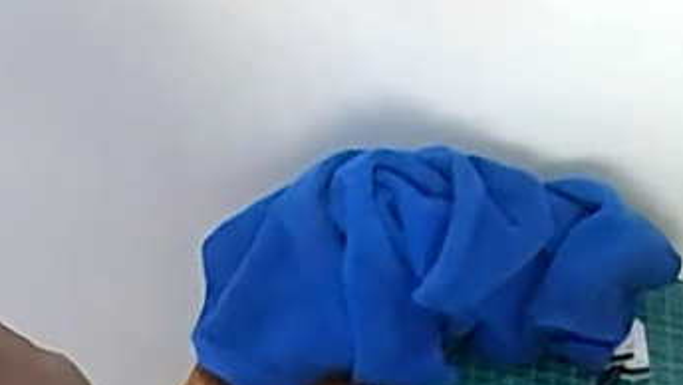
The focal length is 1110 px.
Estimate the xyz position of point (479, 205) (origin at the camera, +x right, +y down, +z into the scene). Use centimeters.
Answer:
(6.9, 0.6, 55.5)

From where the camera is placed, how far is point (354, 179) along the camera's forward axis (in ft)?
1.823

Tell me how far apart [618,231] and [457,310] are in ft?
0.298

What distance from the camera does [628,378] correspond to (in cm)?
57.6

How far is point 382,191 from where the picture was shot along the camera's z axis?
546 mm

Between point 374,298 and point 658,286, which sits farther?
point 658,286

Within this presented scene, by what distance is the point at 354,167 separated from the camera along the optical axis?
559 millimetres

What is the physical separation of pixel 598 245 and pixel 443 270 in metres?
0.078

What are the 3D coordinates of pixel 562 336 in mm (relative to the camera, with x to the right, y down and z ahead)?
(112, 73, 568)

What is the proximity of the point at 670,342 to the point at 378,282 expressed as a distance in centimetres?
18.5

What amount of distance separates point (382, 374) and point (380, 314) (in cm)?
3.0

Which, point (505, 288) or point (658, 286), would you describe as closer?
point (505, 288)

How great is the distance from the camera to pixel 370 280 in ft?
1.750

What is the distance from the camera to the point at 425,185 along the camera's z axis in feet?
1.825

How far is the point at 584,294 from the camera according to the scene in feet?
1.831

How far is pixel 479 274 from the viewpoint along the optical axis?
21.76 inches

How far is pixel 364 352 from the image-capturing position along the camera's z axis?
0.535 metres

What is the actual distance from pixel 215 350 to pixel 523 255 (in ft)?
0.523

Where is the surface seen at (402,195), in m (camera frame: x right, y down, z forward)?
(0.030, 0.001, 0.549)

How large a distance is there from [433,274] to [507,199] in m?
0.054
